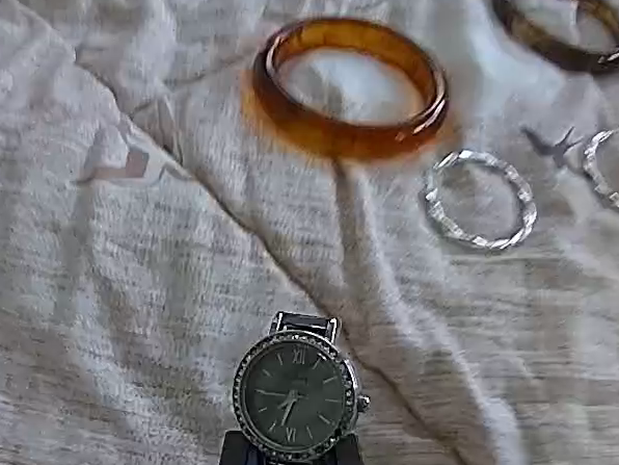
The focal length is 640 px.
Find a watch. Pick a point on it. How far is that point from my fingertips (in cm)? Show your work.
Where the fingertips would meet: at (288, 454), depth: about 13.1 cm
Watch: at (294, 396), depth: about 11.1 cm
Ahead = object depth - fingertip depth = 11.1 - 13.1 = -2.0 cm
Right of the fingertips: about 0.1 cm
Down from the fingertips: about -1.6 cm
Straight-line distance = sqrt(ahead^2 + right^2 + down^2) = sqrt((-2.0)^2 + 0.1^2 + (-1.6)^2) = 2.6 cm
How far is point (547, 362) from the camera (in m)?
0.19
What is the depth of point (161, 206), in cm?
19.8
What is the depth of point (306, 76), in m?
0.24
